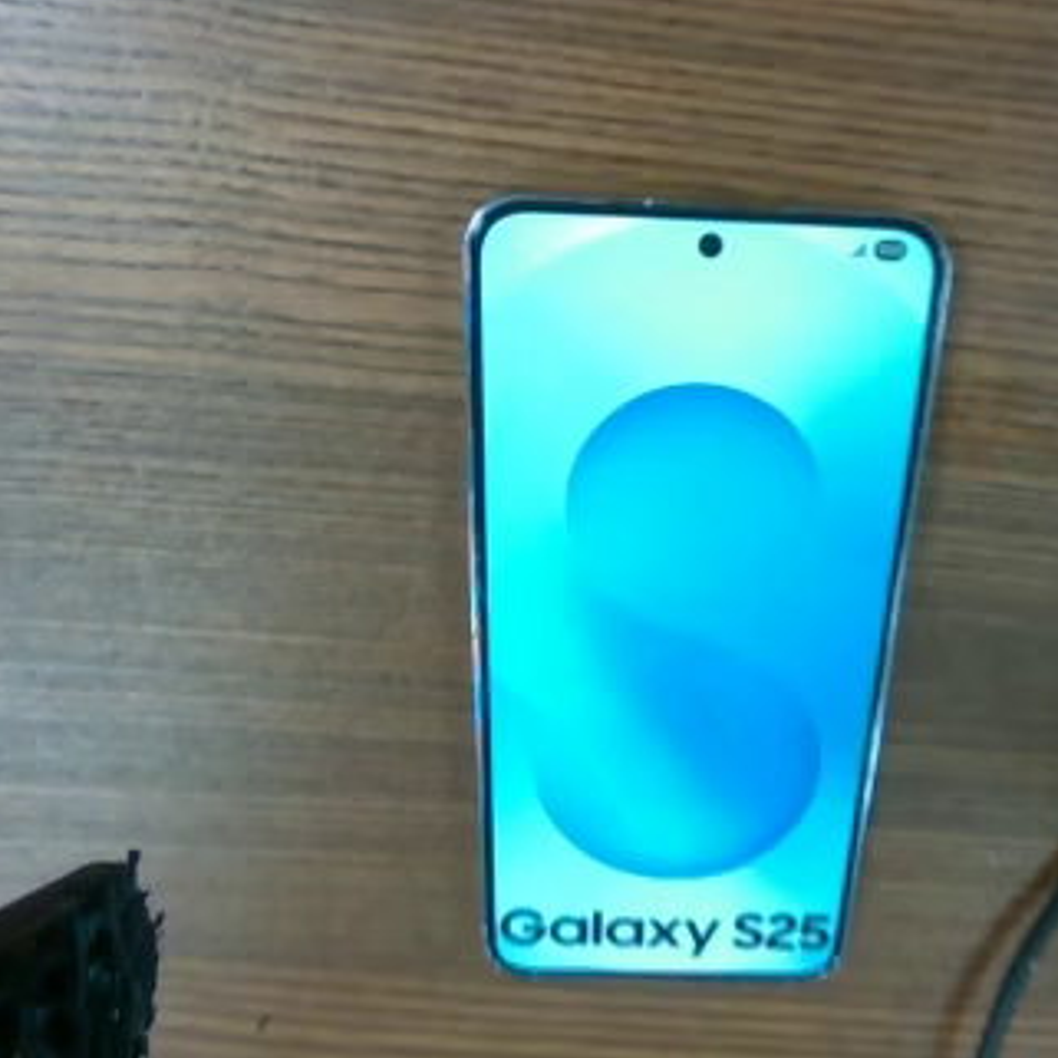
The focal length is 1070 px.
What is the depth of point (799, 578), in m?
0.176
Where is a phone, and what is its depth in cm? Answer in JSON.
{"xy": [703, 337], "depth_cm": 15.9}
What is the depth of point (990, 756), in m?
0.204
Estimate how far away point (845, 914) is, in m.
0.205
